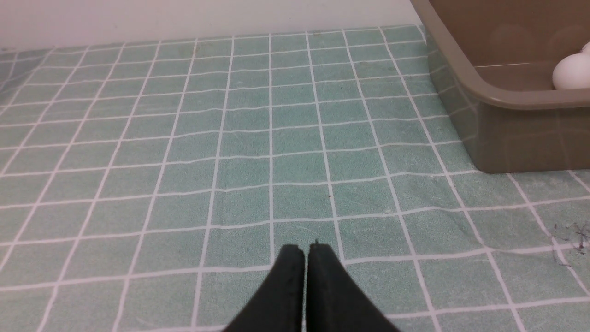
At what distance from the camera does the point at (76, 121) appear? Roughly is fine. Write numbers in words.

four hundred twelve millimetres

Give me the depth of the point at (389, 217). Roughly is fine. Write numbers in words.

three hundred four millimetres

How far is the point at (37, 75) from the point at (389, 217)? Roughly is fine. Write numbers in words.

four hundred thirty-five millimetres

